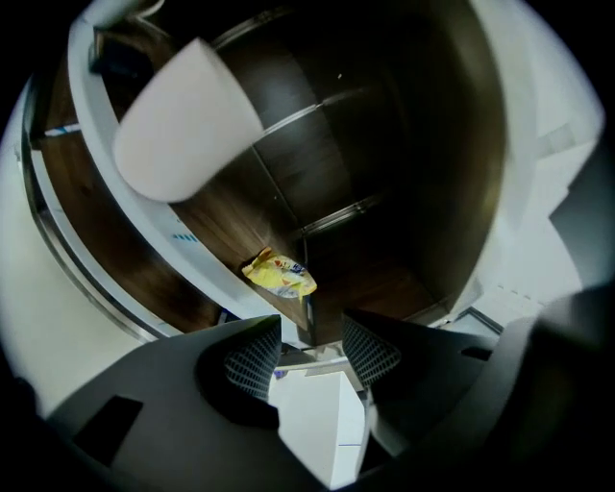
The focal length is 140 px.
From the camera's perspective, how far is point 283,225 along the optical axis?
1.217ft

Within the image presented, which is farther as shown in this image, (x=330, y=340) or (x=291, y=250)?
(x=291, y=250)

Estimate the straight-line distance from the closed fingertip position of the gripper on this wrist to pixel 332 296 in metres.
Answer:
0.201

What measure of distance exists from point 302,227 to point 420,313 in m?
0.444

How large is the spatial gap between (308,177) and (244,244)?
34.8 centimetres

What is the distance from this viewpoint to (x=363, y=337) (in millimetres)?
68

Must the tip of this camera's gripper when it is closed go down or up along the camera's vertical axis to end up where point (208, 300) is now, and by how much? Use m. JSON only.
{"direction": "down", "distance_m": 0.113}

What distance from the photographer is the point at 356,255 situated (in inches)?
14.27

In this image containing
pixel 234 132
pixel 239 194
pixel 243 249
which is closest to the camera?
pixel 234 132

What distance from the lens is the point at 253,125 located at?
8.6 centimetres

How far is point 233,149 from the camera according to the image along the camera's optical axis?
8.9 centimetres

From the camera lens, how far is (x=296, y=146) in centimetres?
38.8

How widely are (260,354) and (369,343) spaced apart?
2.41 inches

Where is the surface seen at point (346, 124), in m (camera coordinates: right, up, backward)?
(0.111, 0.355, -0.355)

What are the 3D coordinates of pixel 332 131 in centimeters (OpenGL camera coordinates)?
(7.1, 33.6, -36.8)

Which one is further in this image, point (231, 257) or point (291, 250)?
point (291, 250)

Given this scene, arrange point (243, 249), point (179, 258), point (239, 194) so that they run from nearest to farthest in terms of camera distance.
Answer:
point (179, 258), point (243, 249), point (239, 194)

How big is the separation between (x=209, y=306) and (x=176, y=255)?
372mm

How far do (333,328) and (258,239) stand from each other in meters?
0.203

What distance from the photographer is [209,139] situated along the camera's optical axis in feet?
0.227

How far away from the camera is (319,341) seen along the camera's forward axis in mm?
231

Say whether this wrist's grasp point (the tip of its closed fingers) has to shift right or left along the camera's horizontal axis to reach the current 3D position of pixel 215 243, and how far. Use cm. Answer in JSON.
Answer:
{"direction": "left", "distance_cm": 10.3}

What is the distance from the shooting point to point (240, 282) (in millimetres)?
146

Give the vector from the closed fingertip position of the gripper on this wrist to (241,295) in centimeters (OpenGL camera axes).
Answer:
(-7.9, -0.1, -3.2)

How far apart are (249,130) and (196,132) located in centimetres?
3.7

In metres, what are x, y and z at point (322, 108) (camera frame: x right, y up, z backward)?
(0.039, 0.392, -0.329)

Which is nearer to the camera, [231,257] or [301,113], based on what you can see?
[231,257]
